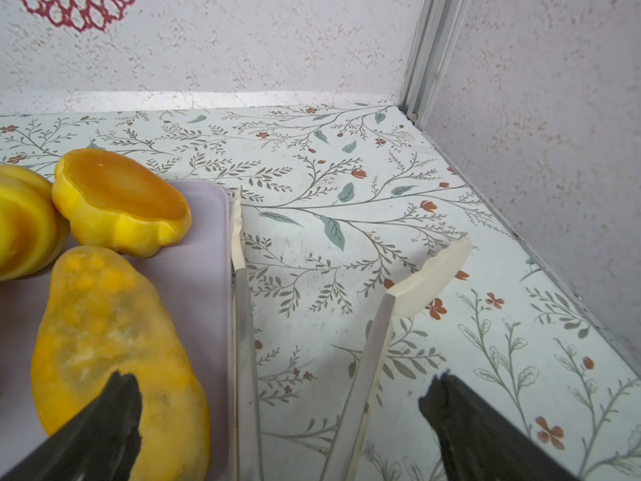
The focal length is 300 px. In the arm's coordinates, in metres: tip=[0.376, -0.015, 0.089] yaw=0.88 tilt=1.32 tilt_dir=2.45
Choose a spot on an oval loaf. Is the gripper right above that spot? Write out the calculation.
Oval loaf: pixel (109, 331)
Where the gripper would land: (286, 464)
Error right in the picture ≈ -0.084 m
Error up in the picture ≈ 0.038 m
Picture right, in the arm's axes = (cos(yaw), sin(yaw)) = (cos(0.88), sin(0.88)) = (0.637, 0.771)
Picture up, in the arm's axes = (-sin(yaw), cos(yaw)) = (-0.771, 0.637)
Move = error right × picture right + error up × picture up = -0.084 × (0.637, 0.771) + 0.038 × (-0.771, 0.637) = (-0.083, -0.041) m
New position = tip + move = (0.376, -0.015) + (-0.083, -0.041) = (0.293, -0.056) m
Length of the move = √((-0.083)² + (-0.041)²) = 0.093 m
Lined up (within 0.02 m)? 0.093 ≥ 0.02, so no
